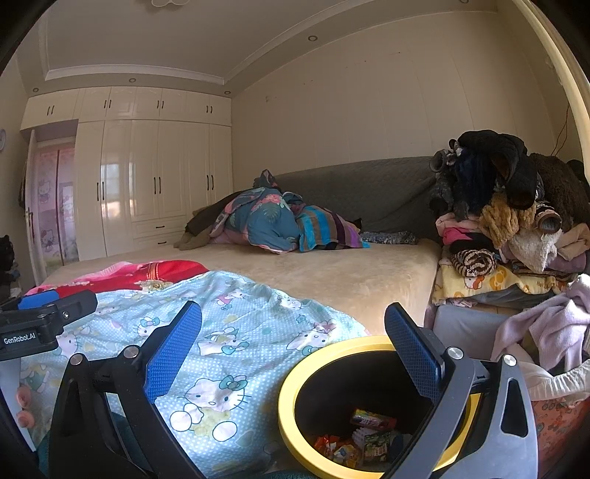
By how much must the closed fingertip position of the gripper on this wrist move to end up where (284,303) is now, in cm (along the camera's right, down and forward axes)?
(-2.2, 10.8, 38.9)

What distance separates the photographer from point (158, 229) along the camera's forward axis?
8.465 ft

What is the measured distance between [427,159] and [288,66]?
2.138m

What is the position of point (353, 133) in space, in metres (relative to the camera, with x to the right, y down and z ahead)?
(0.567, -1.019, 1.908)

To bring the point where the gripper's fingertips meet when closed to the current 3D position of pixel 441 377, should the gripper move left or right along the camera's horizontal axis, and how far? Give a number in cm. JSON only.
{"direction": "right", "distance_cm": 5.4}

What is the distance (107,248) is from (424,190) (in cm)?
328.4

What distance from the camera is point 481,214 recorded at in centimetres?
70.2

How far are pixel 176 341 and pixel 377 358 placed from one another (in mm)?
345

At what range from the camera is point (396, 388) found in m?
0.310

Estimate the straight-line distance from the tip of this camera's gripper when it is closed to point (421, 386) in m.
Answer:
0.083

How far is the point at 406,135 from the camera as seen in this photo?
1.569m

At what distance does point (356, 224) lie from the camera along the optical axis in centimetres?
172.4

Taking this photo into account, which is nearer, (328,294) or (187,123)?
(328,294)

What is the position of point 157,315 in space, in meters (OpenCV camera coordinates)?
(-0.333, 0.181, 0.460)

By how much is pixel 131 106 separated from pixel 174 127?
0.752 meters

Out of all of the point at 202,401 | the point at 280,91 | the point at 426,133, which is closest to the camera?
the point at 202,401

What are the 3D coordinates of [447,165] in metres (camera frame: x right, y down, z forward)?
(0.789, -0.392, 0.913)

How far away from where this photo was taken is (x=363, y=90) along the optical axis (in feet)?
5.687

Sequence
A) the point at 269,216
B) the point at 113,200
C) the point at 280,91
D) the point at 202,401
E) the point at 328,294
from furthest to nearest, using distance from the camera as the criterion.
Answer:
1. the point at 280,91
2. the point at 113,200
3. the point at 269,216
4. the point at 328,294
5. the point at 202,401

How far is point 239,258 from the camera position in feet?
4.045

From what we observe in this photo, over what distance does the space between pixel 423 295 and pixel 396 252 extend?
356 millimetres

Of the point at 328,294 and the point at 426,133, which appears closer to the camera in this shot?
the point at 328,294

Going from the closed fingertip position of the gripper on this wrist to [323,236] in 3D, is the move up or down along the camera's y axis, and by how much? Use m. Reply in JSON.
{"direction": "up", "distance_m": 0.065}

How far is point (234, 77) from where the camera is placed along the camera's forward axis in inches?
98.20

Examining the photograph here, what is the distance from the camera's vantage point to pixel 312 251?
4.221 feet

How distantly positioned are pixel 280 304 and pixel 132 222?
2.710 meters

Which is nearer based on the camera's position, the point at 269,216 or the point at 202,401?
the point at 202,401
